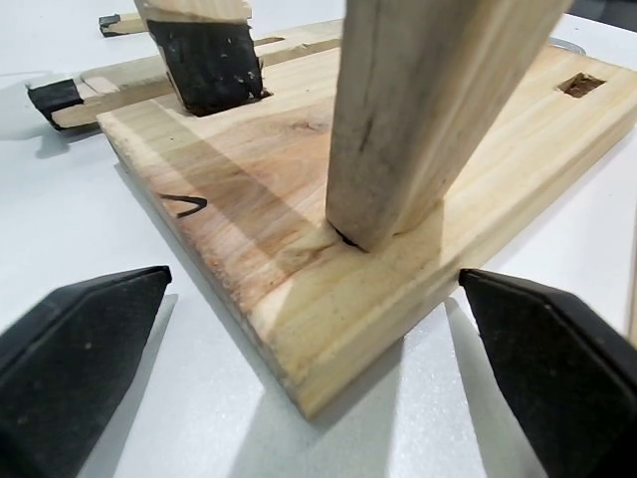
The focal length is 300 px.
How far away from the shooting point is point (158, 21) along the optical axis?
13.4 centimetres

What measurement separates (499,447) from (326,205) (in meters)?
0.08

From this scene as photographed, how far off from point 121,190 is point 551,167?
18.9 centimetres

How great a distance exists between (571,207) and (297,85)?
0.15 meters

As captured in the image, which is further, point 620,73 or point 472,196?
point 620,73

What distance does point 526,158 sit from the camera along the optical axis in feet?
0.38

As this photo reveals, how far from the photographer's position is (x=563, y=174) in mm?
119

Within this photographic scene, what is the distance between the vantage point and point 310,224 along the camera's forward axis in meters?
0.09

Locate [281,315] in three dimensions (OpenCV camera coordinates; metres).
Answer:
(-0.009, 0.014, 0.073)

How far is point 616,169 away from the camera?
16.9cm

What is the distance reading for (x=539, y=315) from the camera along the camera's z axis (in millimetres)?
64

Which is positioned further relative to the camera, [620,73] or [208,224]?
[620,73]

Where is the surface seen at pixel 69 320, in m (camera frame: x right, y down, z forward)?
(-0.050, 0.013, 0.061)

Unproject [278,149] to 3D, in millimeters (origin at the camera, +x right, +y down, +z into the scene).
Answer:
(-16, -43, 121)

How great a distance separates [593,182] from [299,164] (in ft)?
0.53

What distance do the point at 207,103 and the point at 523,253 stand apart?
15.9 cm

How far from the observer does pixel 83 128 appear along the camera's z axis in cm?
18.7

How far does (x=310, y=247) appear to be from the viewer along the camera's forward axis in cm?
8.7

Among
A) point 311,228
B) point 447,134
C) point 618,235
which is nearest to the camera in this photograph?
point 447,134

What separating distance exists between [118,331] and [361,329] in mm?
60

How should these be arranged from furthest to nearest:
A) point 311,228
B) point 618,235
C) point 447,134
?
point 618,235 > point 311,228 > point 447,134

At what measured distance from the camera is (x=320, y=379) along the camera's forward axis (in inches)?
2.78

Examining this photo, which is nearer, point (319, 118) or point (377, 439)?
point (377, 439)
